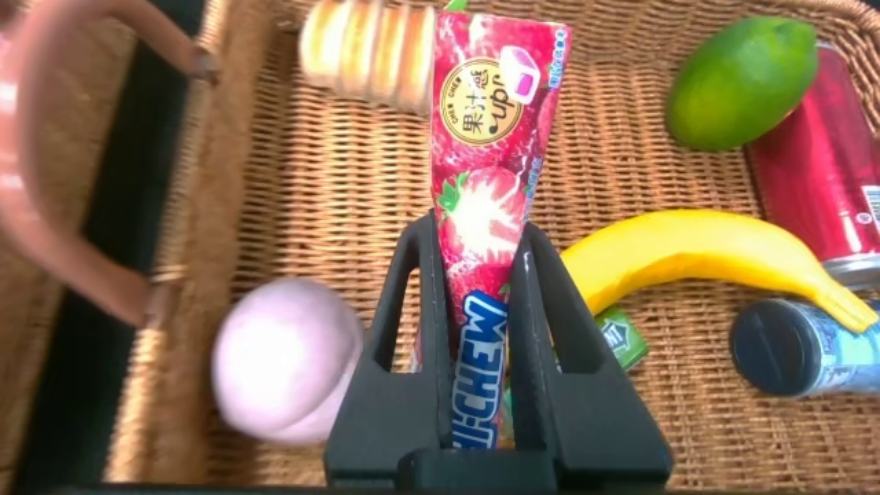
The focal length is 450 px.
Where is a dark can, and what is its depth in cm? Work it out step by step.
Location: (806, 348)
Edge pixels: (805, 303), (805, 395)
Size in pixels = 395 - 303 = 92 px
Actual size ≈ 4.4 cm
Depth = focal length * actual size / size in pixels = 450 * 4.4 / 92 = 21.5 cm
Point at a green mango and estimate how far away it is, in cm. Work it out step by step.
Location: (744, 80)
Edge pixels: (710, 37), (775, 127)
Size in pixels = sqrt((775 - 710)^2 + (127 - 37)^2) = 111 px
Actual size ≈ 6.3 cm
Depth = focal length * actual size / size in pixels = 450 * 6.3 / 111 = 25.5 cm
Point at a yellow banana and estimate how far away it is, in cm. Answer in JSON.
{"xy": [701, 255], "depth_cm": 22.6}
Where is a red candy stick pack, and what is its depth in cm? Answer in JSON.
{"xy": [484, 164], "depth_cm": 9.9}
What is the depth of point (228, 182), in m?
0.216
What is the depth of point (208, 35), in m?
0.199
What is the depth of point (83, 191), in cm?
22.8
